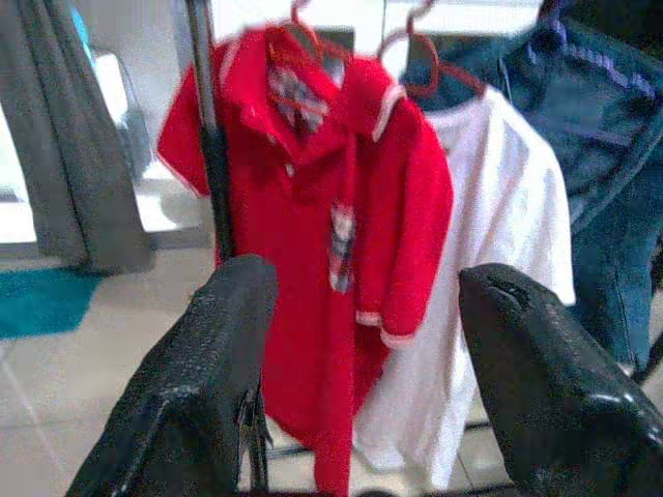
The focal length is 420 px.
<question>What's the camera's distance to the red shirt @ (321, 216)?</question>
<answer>45.6 centimetres.</answer>
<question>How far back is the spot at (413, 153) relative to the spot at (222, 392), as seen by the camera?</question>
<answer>28.7 centimetres.</answer>
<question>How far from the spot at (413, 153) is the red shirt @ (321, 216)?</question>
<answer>13.9 centimetres.</answer>
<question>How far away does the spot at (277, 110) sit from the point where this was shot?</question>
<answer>44.5 centimetres.</answer>
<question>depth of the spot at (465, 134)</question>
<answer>41.2 centimetres.</answer>
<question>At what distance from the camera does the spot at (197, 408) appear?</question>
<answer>6.0 centimetres.</answer>
